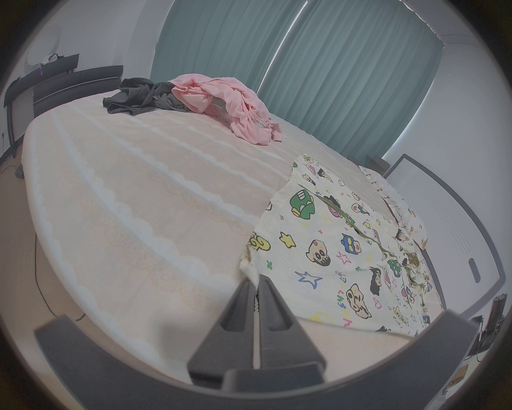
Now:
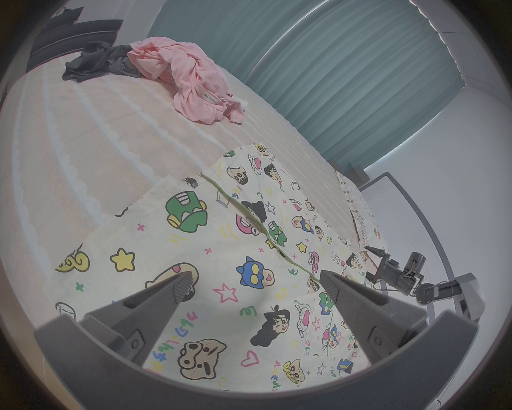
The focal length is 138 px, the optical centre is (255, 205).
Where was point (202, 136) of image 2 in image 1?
[269, 154]
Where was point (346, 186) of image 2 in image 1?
[371, 177]
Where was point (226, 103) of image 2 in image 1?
[269, 126]
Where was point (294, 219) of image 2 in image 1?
[353, 206]
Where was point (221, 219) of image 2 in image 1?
[321, 208]
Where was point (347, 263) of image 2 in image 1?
[396, 238]
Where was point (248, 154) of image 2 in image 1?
[303, 163]
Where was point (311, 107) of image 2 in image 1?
[319, 113]
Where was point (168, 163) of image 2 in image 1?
[265, 175]
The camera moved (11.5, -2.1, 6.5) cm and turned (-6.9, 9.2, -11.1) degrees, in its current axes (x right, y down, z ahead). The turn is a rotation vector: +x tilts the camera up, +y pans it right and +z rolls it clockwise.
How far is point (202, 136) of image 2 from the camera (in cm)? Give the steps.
Same point in image 1: (269, 154)
Lens distortion: too large to triangulate
Depth ~ 24.9 cm
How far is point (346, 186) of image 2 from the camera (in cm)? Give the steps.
Same point in image 1: (371, 177)
Lens distortion: too large to triangulate
Depth ~ 90.9 cm
